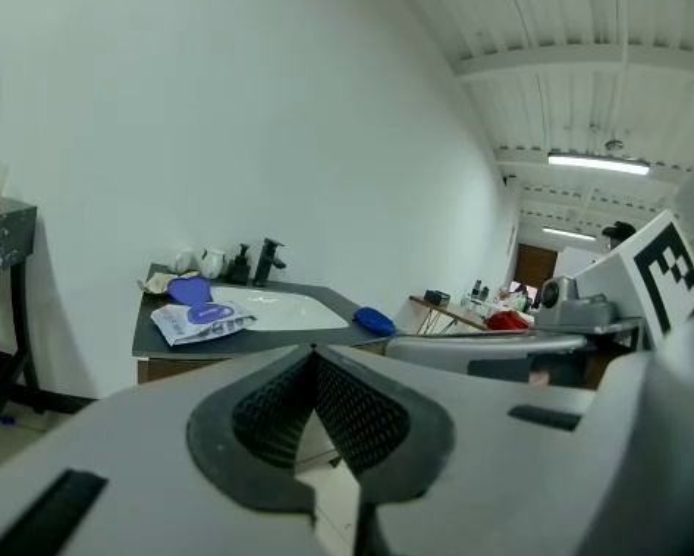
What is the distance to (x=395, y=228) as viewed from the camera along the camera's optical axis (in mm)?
1394

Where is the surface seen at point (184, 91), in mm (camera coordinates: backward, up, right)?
(-419, 575, -495)

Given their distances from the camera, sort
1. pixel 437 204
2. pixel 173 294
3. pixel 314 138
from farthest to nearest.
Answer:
pixel 437 204
pixel 314 138
pixel 173 294

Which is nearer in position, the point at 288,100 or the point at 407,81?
the point at 288,100

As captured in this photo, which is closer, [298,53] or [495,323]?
[298,53]

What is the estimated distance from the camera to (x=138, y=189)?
17.70 inches

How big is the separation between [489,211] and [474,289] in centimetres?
109.0

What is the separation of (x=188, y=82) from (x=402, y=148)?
1196mm

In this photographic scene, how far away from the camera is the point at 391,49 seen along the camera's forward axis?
36.62 inches

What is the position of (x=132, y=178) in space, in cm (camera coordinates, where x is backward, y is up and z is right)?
(-42.5, 27.7, -63.0)

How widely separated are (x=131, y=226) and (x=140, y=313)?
367mm

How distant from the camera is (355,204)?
1.097 m

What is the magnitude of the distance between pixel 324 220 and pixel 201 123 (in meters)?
0.648

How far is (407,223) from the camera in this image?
57.80 inches

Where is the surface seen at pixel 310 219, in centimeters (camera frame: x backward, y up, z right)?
(-93.3, 25.6, -15.8)

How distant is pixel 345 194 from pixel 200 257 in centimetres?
71.3

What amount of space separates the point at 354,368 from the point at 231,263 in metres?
0.770

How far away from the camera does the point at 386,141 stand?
111.6 cm

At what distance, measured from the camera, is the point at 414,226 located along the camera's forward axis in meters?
1.544

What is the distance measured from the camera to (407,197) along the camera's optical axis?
1.390m

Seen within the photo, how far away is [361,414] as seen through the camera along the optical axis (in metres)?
0.081

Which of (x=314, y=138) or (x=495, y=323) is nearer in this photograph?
(x=314, y=138)

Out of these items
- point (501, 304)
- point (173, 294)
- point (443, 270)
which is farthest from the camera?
point (501, 304)
